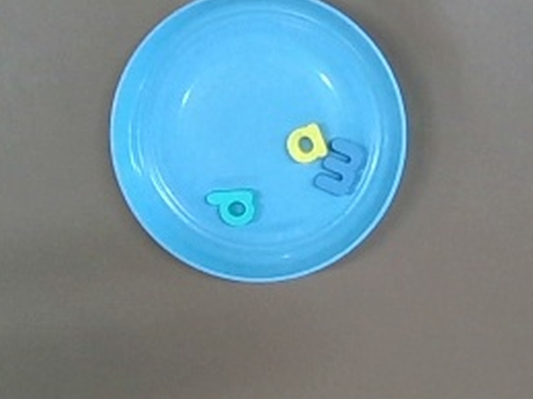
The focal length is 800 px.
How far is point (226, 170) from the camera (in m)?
0.554
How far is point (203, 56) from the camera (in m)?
0.544
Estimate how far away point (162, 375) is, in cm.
57.1
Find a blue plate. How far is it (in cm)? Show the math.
Position in the image: (255, 64)
Edges: (111, 135), (406, 135)
Size in pixels = 406 - 111 = 295 px
Physical size ≈ 19.8 cm
Depth = focal length * physical size / size in pixels = 800 * 19.8 / 295 = 53.7 cm
